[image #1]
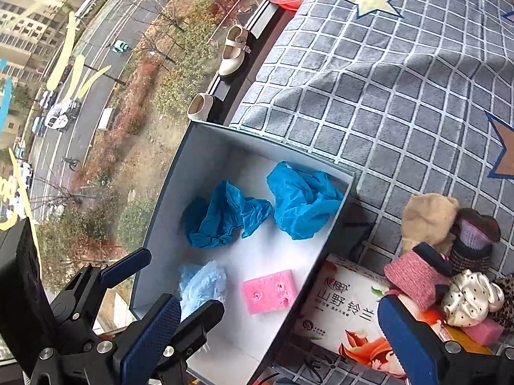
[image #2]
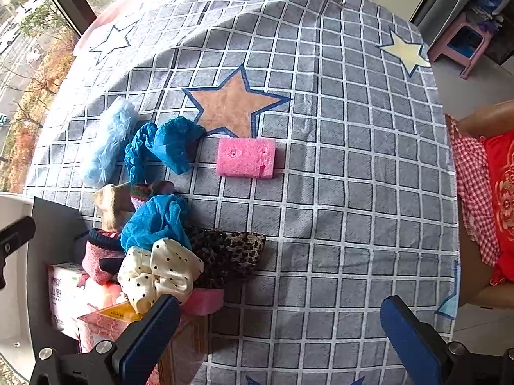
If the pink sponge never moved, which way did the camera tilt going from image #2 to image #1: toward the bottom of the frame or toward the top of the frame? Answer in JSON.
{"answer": "toward the top of the frame"}
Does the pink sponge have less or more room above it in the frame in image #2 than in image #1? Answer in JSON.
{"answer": "less"}
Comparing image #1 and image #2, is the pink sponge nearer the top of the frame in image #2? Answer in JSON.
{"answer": "yes"}
